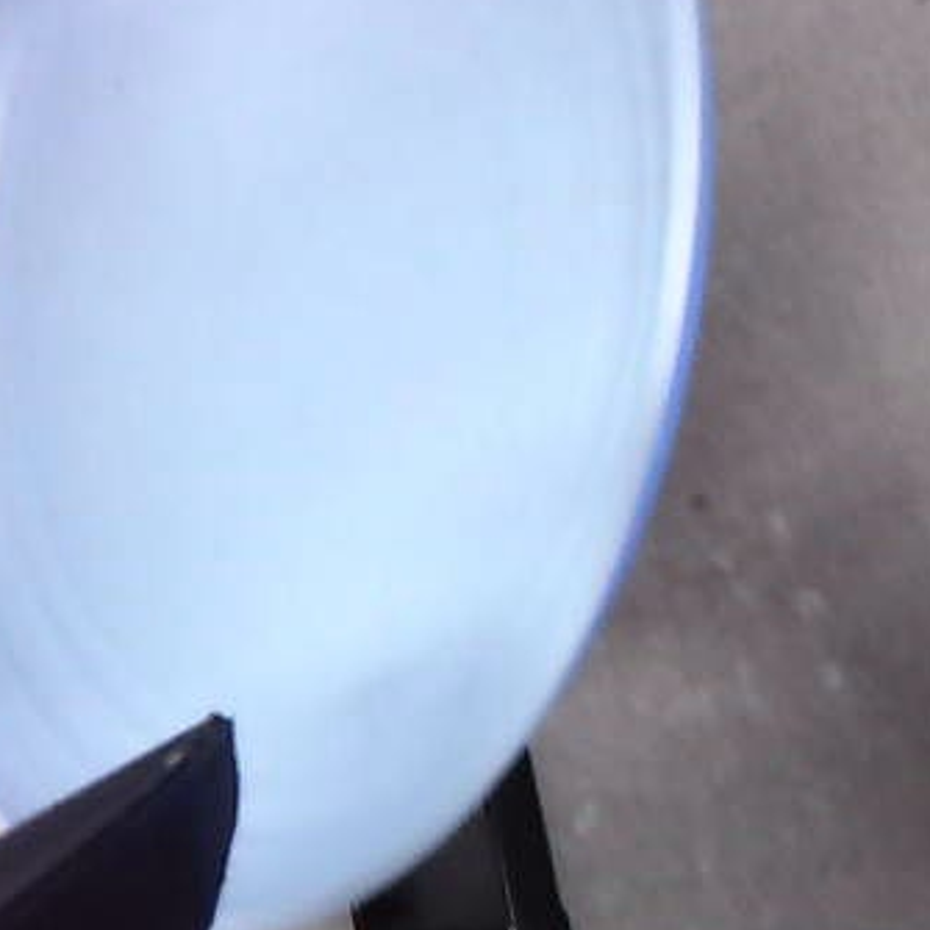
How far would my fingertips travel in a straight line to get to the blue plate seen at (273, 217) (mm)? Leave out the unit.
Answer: 135
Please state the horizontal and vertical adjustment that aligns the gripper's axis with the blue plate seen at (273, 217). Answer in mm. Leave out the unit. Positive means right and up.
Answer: -61, 39
